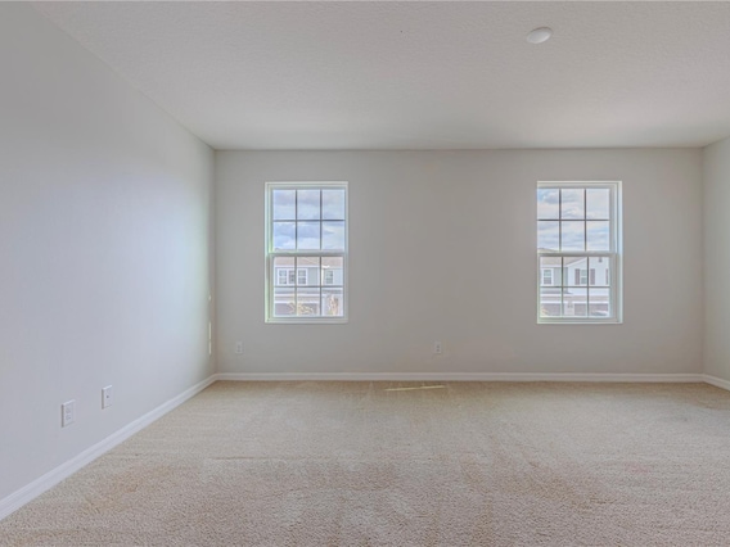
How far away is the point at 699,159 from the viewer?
408 cm

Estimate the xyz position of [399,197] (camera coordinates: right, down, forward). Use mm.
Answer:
(358, -803, 4192)

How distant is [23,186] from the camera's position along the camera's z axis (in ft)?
6.36

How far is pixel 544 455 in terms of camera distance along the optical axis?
7.92 feet

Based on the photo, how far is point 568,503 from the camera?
6.23 feet

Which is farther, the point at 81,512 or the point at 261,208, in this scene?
the point at 261,208

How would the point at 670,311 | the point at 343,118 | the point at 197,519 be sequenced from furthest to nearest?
1. the point at 670,311
2. the point at 343,118
3. the point at 197,519

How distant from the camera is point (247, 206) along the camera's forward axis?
4239 millimetres

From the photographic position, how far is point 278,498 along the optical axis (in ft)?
6.44

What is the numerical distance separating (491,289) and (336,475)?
104 inches

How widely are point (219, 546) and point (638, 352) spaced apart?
4243 millimetres

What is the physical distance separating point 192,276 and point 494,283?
2.98m

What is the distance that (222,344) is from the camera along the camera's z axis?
14.0 ft

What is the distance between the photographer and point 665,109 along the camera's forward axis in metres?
3.12

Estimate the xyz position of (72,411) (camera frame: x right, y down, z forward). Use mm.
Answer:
(-1615, 763, 2227)

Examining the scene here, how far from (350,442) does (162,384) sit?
64.2 inches

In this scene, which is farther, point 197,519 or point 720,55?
point 720,55

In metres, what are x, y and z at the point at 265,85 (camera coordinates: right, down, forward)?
(-0.68, -1.28, 2.74)

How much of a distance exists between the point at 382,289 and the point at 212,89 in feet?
7.79

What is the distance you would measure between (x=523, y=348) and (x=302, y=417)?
241 cm

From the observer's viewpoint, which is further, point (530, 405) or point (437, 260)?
point (437, 260)

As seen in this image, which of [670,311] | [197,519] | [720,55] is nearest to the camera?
[197,519]

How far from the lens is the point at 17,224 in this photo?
190cm
